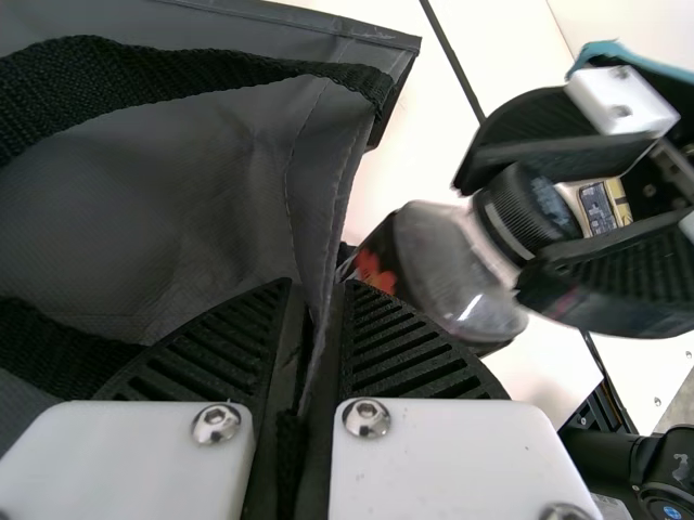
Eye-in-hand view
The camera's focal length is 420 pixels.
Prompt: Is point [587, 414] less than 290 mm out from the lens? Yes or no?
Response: No

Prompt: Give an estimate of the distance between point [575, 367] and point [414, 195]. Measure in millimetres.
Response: Around 307 mm

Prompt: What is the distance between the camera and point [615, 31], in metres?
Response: Around 0.673 m

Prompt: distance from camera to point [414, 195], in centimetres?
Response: Around 47.2 cm

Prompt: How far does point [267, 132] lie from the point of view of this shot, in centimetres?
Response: Around 30.7 cm

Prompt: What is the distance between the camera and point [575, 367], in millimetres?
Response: Around 534 mm

